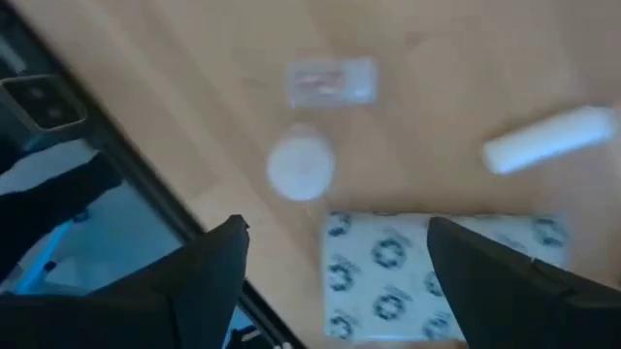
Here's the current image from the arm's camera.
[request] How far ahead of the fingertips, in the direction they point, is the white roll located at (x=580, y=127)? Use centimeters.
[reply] ~11.3 cm
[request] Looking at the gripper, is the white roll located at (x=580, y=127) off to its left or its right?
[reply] right
